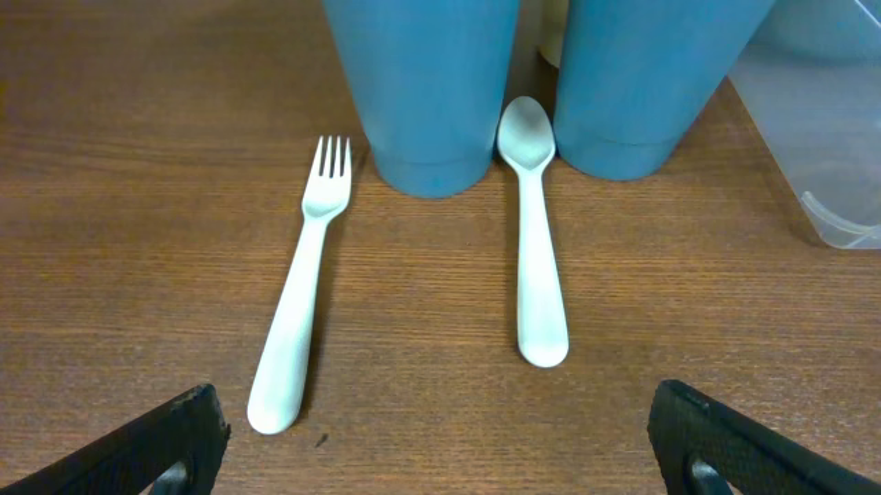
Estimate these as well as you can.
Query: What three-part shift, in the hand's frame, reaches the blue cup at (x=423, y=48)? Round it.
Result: left by 1 cm, up by 7 cm, forward by 11 cm
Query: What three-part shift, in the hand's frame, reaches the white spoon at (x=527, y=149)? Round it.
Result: right by 5 cm, up by 1 cm, forward by 18 cm
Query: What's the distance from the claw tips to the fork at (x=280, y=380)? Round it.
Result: 12 cm
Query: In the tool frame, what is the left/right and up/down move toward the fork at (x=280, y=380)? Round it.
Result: left by 7 cm, down by 6 cm
